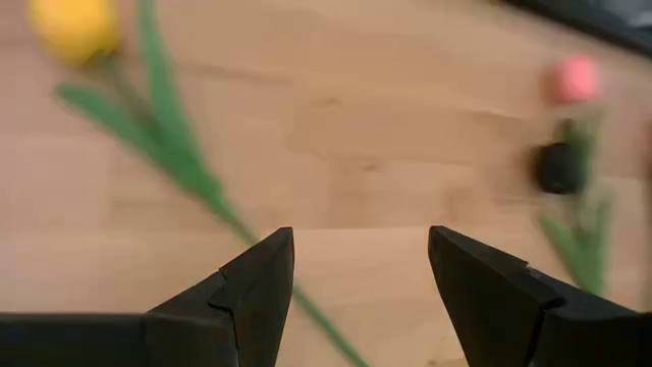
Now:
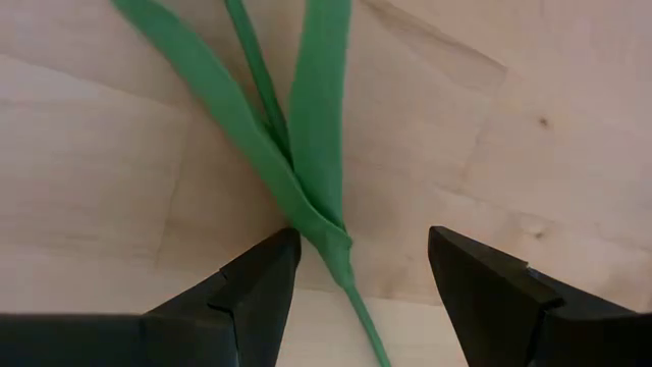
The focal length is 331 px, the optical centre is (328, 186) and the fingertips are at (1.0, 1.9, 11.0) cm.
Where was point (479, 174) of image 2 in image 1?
[299, 138]
